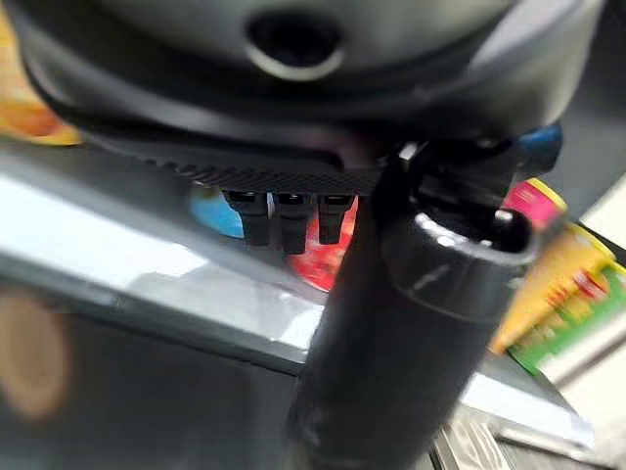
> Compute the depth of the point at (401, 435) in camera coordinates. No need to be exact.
Roughly 7 centimetres.
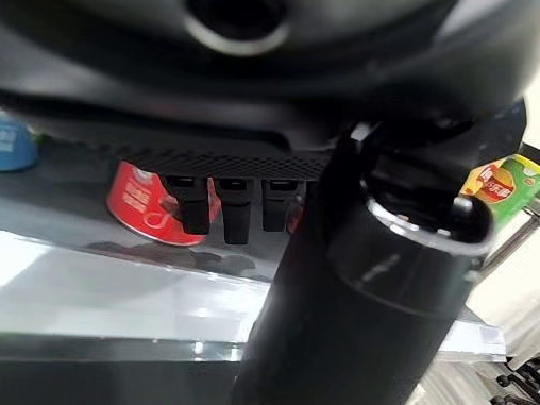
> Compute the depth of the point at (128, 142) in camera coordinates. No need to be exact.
Roughly 6 centimetres.
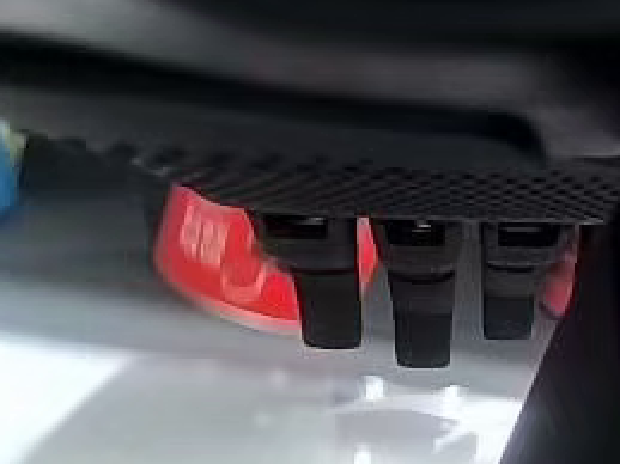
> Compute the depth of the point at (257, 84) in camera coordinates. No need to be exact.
Roughly 6 centimetres.
